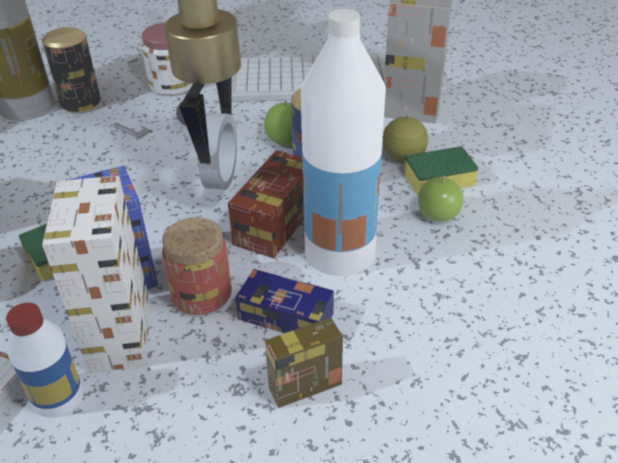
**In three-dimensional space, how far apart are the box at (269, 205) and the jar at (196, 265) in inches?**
5.2

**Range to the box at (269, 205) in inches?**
33.0

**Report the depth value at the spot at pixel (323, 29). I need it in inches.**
53.4

